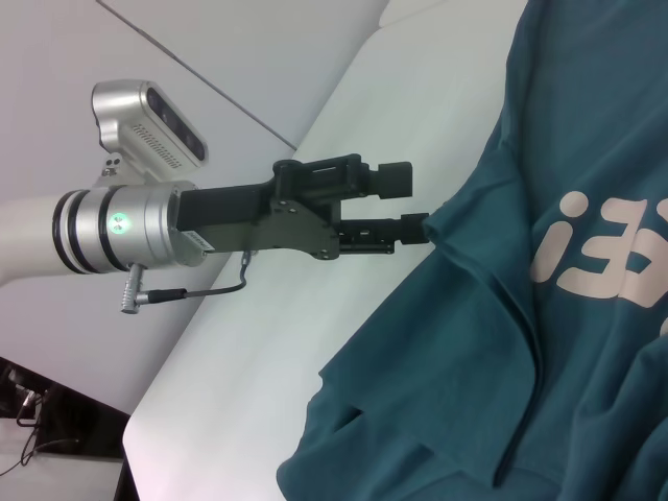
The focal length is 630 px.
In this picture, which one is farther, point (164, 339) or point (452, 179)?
point (164, 339)

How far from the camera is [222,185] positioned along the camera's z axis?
2.718ft

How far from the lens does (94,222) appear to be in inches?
14.49

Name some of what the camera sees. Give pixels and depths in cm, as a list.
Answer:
- shirt (585,397): 26.9 cm

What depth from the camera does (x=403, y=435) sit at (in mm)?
344

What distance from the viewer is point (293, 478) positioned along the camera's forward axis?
0.38 metres

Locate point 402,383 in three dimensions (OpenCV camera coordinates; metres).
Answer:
(0.035, 0.072, 0.352)

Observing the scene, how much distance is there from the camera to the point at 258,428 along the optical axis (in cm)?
52.2

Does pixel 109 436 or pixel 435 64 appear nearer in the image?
pixel 435 64

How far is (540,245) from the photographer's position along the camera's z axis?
342mm

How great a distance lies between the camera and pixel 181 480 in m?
0.59

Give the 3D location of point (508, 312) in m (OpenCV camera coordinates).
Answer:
(0.088, 0.031, 0.330)

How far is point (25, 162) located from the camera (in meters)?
0.73

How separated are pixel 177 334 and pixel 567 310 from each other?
627 millimetres

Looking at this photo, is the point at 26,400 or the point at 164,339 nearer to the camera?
the point at 164,339

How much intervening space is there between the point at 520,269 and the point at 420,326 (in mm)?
73

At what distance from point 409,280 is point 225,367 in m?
0.32

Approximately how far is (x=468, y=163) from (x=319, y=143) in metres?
0.34
